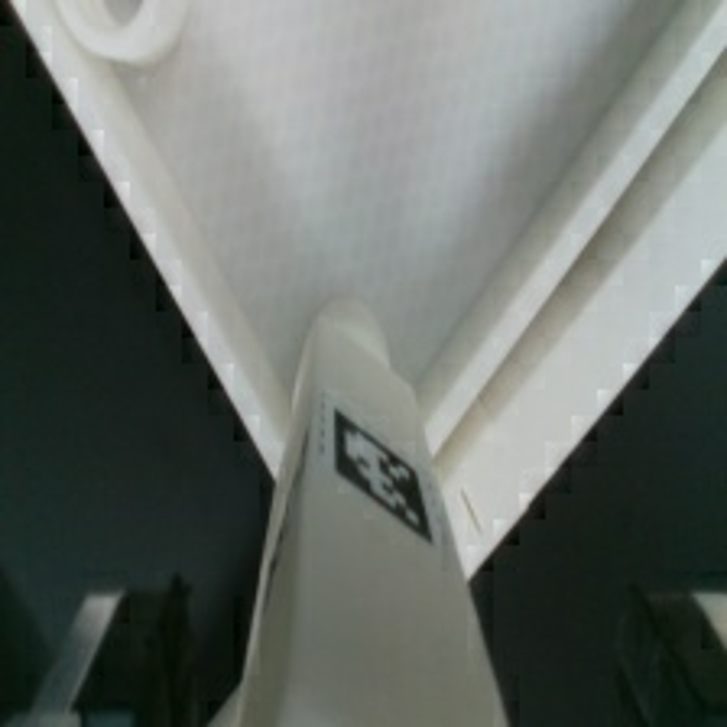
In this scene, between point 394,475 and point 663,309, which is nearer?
point 394,475

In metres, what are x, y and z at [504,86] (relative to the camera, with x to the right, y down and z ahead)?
(0.046, -0.052, 0.174)

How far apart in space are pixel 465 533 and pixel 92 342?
0.135 metres

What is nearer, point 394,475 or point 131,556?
point 394,475

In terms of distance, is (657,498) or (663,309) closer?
(663,309)

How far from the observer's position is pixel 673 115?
151 millimetres

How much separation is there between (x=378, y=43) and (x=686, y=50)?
0.306 ft

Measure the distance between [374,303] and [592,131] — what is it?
82mm

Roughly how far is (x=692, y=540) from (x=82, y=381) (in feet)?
0.769

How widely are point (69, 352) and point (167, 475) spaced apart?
4.1 cm

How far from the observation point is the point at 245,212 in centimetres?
17.7

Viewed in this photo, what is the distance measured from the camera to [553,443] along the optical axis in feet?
0.538

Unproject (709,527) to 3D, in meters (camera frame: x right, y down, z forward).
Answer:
(0.135, 0.038, 0.203)

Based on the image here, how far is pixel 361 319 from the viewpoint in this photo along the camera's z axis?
17.6 cm

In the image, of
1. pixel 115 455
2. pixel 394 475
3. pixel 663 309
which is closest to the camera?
pixel 394 475

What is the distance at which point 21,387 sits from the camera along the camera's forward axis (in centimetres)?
18.4

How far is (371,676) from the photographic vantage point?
0.208 ft

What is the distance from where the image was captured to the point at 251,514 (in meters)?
0.194

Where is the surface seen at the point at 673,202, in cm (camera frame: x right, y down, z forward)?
(9.2, -2.6, 15.5)

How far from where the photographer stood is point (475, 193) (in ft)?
0.586

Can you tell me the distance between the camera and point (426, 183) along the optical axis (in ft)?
0.583

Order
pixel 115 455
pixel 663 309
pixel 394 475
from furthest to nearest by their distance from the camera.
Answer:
pixel 115 455 > pixel 663 309 > pixel 394 475

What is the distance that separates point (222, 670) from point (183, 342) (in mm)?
75
